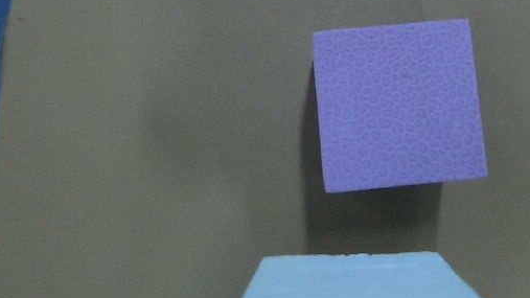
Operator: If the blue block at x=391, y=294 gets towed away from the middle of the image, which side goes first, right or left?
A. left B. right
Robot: B
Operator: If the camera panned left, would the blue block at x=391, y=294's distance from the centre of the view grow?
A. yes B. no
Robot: A
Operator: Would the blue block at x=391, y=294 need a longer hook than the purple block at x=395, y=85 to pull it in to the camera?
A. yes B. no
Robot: B
